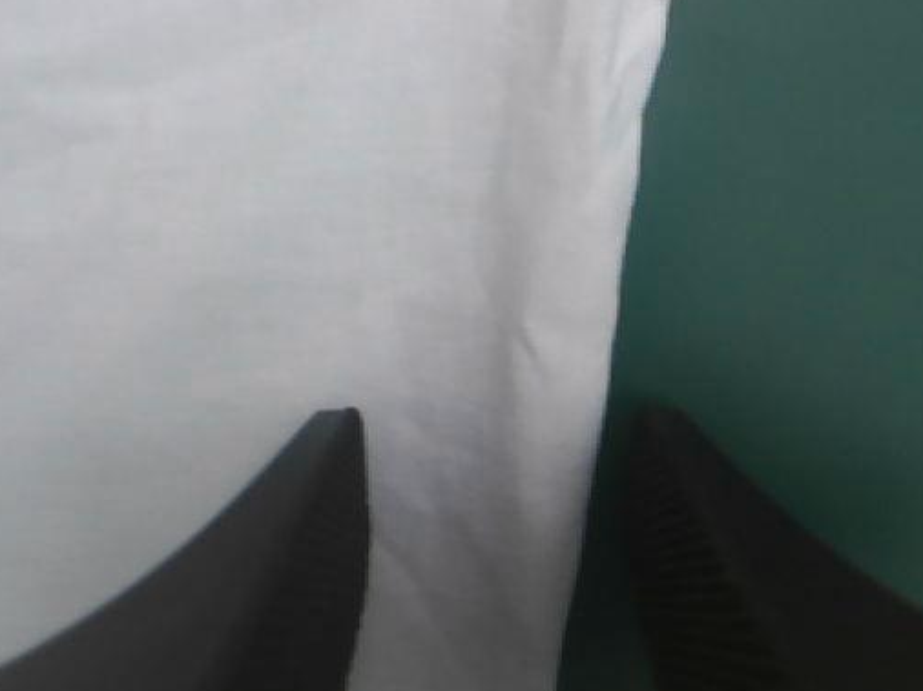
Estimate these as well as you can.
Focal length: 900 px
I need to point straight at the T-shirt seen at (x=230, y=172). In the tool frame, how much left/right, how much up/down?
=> To line the gripper up with the T-shirt seen at (x=230, y=172) in its own frame, it should move 3.8 centimeters to the left and 3.6 centimeters up.
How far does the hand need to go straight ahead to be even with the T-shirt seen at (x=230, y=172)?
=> 2.2 centimeters from the fingertips.
